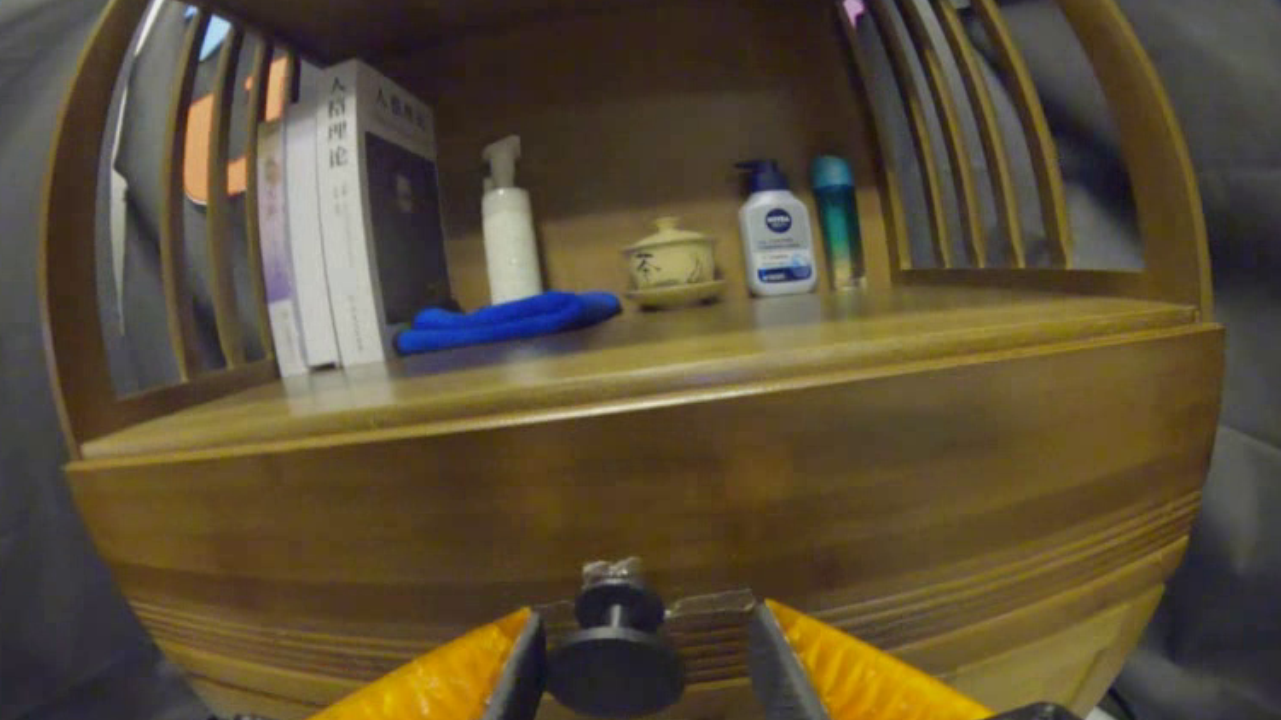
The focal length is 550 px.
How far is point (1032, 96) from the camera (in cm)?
26.0
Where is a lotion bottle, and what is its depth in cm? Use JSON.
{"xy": [776, 234], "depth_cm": 49.1}
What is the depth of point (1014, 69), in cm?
25.5
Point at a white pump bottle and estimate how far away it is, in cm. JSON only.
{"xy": [510, 224], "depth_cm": 47.0}
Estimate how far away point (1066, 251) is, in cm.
28.5
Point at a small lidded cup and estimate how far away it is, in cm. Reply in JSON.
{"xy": [669, 263], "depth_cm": 47.1}
